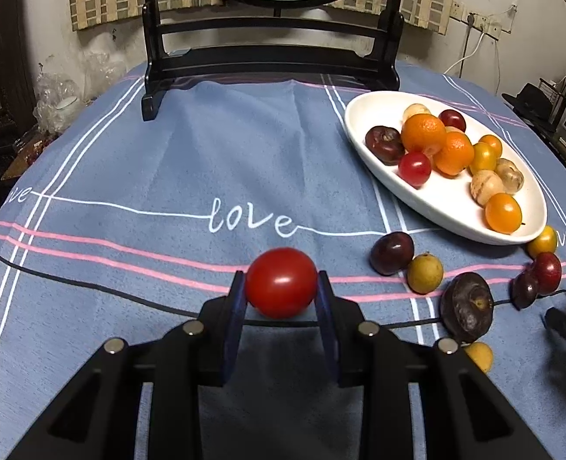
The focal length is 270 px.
In camera coordinates, point 198,73 has a depth of 31.7 cm.
The camera's distance to point 128,135 is greater than its distance to point 416,306 by 9.3 cm.
From the lens, point 457,45 is about 75.0 cm away.
